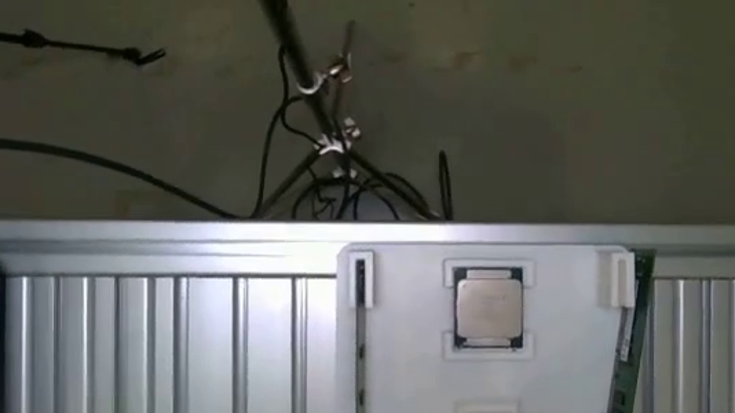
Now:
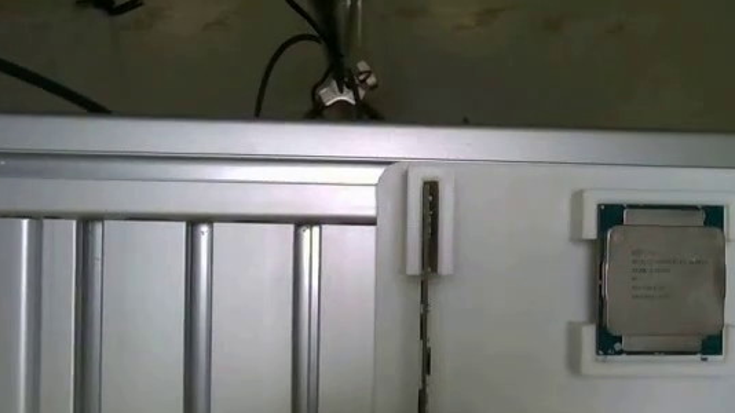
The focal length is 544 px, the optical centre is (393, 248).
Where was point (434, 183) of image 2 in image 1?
[362, 260]
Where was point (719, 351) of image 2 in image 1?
[521, 345]
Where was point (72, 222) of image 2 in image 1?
[170, 277]
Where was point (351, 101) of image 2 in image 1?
[340, 150]
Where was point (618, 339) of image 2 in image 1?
[465, 339]
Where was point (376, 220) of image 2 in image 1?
[336, 276]
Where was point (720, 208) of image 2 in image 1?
[520, 269]
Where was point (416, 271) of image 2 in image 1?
[353, 306]
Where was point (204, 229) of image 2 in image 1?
[242, 281]
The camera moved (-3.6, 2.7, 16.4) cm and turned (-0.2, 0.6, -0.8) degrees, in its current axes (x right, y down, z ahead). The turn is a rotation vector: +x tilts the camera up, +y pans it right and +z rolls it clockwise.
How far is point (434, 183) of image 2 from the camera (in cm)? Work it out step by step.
Same point in image 1: (362, 260)
Lens distortion: small
Corrected for the turn = (362, 260) rotated by (0.2, -0.6, 0.8) degrees = (356, 258)
Shift in x = 356 − 434 = -78 px
Pixels from centre = 356 − 393 = -37 px
Depth = (focal length × move right − pixels from centre × move ahead) / shift = (544 × (-3.6) − (-37) × 16.4) / (-78) = (-1958.4 − (-606.8)) / (-78) = -1351.6 / (-78) = 17.3 cm
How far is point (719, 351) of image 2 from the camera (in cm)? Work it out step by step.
Same point in image 1: (521, 345)
Lens distortion: small
Corrected for the turn = (521, 345) rotated by (0.2, -0.6, 0.8) degrees = (514, 345)
Shift in x = 514 − 719 = -205 px
Pixels from centre = 514 − 393 = 121 px
Depth = (focal length × move right − pixels from centre × move ahead) / shift = (544 × (-3.6) − 121 × 16.4) / (-205) = (-1958.4 − 1984.4) / (-205) = -3942.8 / (-205) = 19.2 cm
